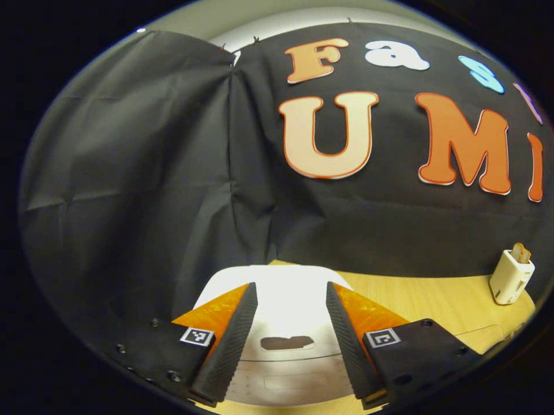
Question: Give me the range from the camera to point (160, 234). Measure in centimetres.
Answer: 49.3

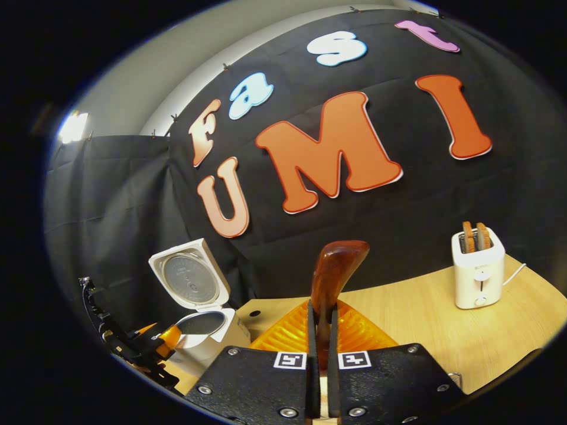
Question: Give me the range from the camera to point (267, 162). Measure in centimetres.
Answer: 55.4

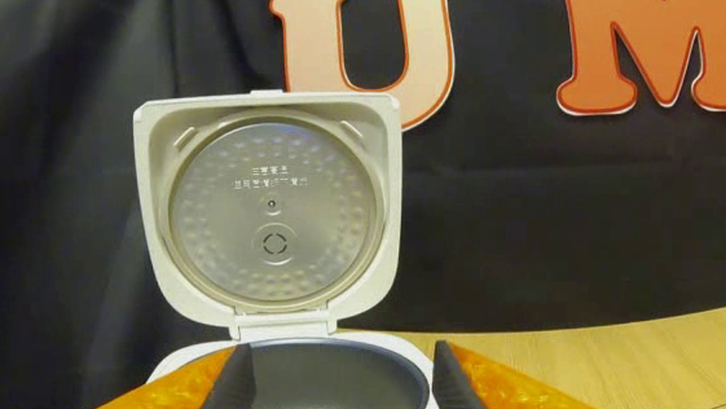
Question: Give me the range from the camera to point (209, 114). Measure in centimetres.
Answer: 35.2

